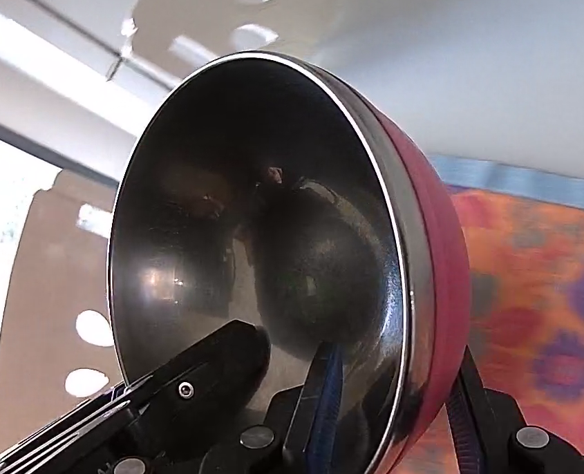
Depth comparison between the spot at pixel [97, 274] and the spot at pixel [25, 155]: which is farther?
The spot at pixel [25, 155], by depth.
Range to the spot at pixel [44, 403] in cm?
40cm, roughly.
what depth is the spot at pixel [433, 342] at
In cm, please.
Somewhere near 8cm.
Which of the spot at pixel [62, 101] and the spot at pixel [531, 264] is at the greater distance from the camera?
The spot at pixel [62, 101] is more distant.
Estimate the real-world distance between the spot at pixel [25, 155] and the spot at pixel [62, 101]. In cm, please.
Around 25cm.
